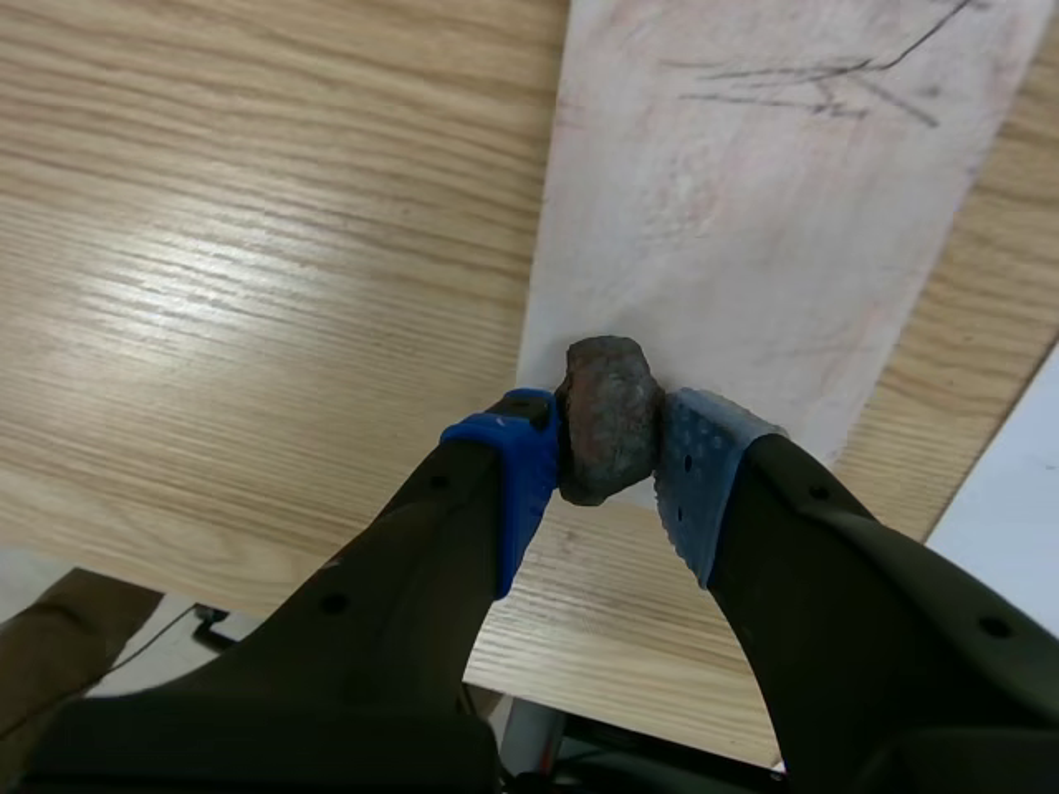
Q1. Given the dark mineral @ (608, 414) and the white streak plate @ (778, 232), return the one farther from the camera.
A1. The dark mineral

Q2. Before I pick it up, is the dark mineral @ (608, 414) wider than 50 millimeters?
A2. No

Q3. Q: distance between the white streak plate @ (778, 232) and the dark mineral @ (608, 414)?
A3. 46 millimeters

